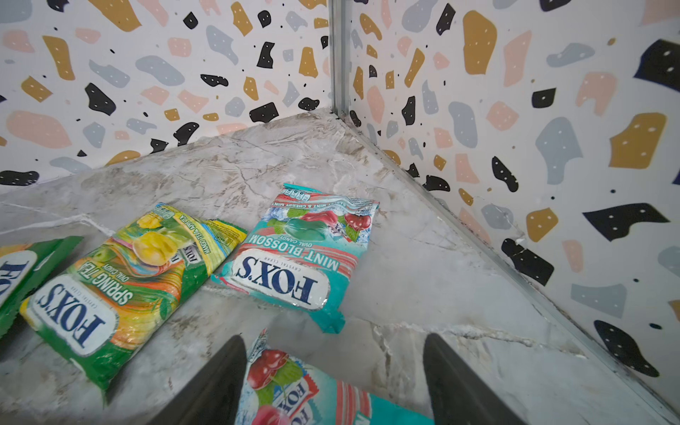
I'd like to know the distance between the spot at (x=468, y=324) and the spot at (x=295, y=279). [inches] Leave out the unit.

6.3

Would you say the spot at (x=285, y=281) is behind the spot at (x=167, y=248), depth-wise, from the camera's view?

Nope.

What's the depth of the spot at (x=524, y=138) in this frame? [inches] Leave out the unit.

9.9

